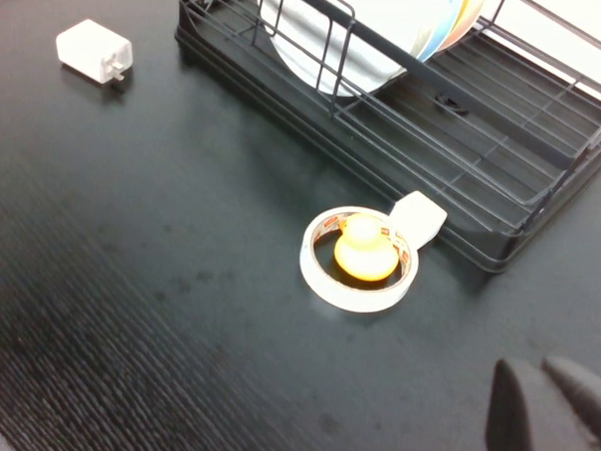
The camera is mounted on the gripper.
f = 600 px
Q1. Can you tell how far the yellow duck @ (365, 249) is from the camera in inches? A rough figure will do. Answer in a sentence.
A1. The camera's distance to the yellow duck @ (365, 249) comes out to 19 inches.

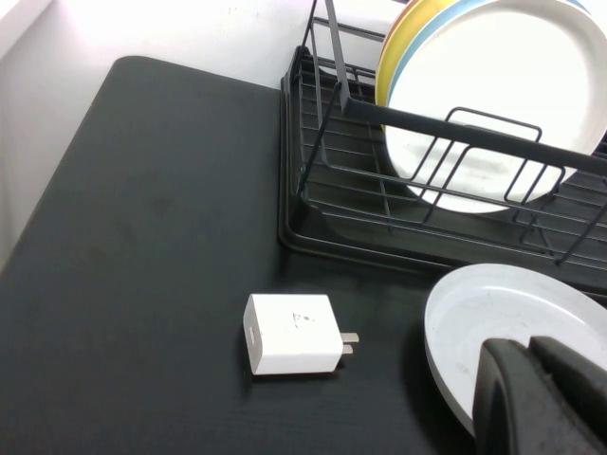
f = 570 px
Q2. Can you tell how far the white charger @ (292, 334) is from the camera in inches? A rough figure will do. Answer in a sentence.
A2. The camera's distance to the white charger @ (292, 334) comes out to 14 inches.

